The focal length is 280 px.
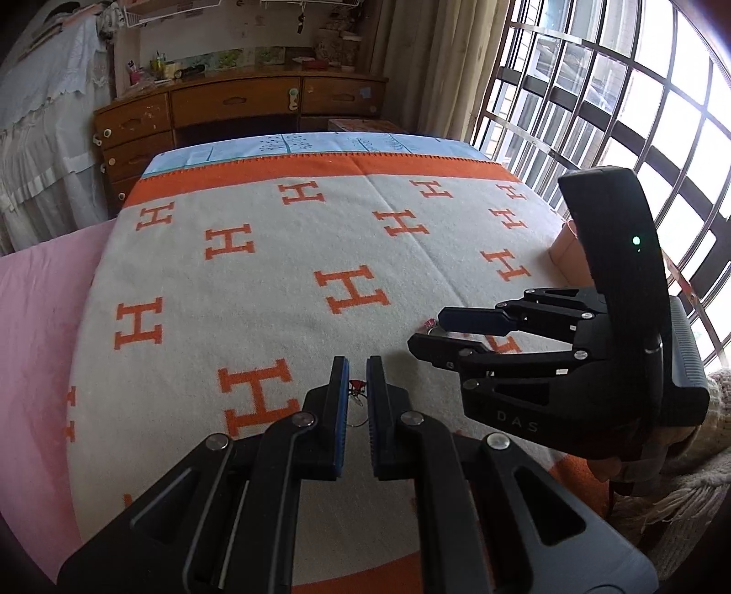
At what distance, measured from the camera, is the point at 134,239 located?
8.75 inches

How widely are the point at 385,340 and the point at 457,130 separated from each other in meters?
0.753

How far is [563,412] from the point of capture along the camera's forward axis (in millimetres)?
74

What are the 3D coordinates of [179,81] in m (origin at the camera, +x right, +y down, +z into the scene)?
(-0.765, -0.877, 0.768)

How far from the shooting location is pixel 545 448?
5.62 inches

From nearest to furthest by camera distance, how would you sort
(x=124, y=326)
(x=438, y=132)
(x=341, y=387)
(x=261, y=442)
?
1. (x=261, y=442)
2. (x=341, y=387)
3. (x=124, y=326)
4. (x=438, y=132)

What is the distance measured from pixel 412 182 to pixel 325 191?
0.129 metres

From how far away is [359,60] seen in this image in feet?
3.208

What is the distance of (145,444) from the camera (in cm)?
11.3

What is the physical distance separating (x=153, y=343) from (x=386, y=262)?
20.2 centimetres

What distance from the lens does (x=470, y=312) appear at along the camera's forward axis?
181 mm

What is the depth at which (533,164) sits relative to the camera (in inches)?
27.67

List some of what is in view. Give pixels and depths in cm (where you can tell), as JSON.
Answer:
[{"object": "barred window", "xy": [617, 114]}, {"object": "red stone", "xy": [357, 385], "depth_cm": 16.8}]

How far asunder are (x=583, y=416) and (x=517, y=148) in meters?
0.965

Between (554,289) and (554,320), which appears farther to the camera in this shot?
(554,289)

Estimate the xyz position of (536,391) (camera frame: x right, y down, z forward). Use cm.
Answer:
(7.3, 4.3, 9.2)

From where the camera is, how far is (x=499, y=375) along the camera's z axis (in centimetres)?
11.6

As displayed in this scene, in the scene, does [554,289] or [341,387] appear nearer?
[341,387]
